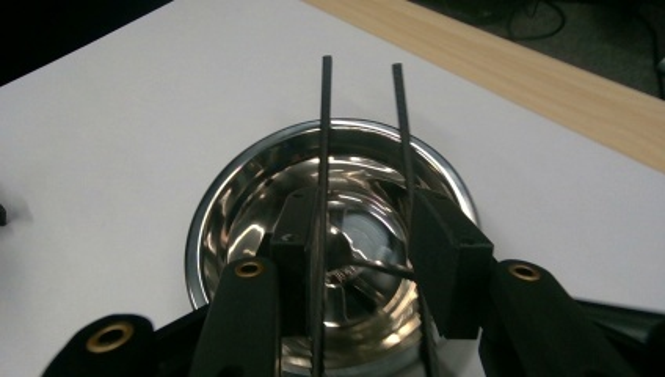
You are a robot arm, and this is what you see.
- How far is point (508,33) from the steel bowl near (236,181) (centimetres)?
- The real-world distance between point (508,33) and the steel bowl near (236,181) is approximately 164.3 centimetres.
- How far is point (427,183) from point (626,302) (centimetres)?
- The real-world distance between point (427,183) and point (626,302) is approximately 12.2 centimetres.
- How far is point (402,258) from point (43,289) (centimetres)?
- The real-world distance between point (402,258) and point (43,289) is approximately 22.5 centimetres.
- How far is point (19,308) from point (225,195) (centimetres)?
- The real-world distance between point (19,308) and point (225,195) is approximately 15.6 centimetres.
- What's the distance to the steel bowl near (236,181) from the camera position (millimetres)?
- The steel bowl near (236,181) lies at roughly 186 millimetres from the camera.
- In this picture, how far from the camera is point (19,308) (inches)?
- Relative to the camera, point (19,308) sits at a depth of 8.3 inches.
